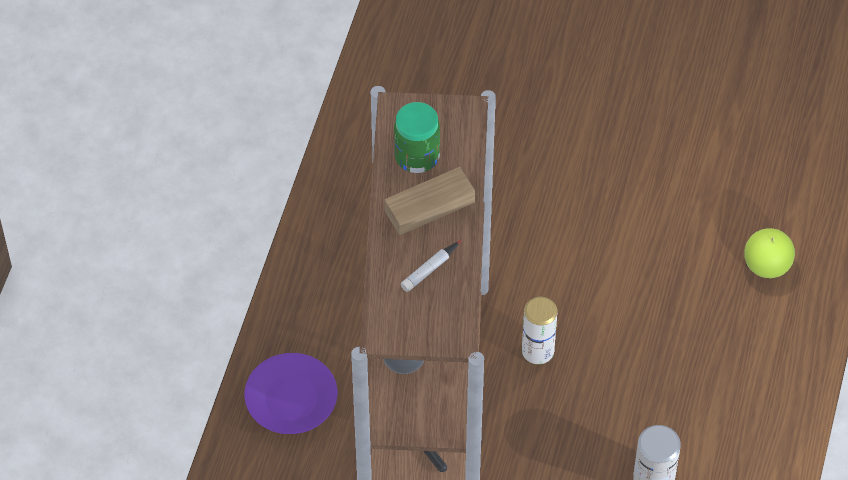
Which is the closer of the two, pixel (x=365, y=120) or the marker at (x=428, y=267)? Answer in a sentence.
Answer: That would be the marker at (x=428, y=267).
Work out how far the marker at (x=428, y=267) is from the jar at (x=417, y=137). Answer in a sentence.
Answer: They're about 0.19 m apart.
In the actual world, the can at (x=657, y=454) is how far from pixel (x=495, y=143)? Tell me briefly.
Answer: About 0.72 m.
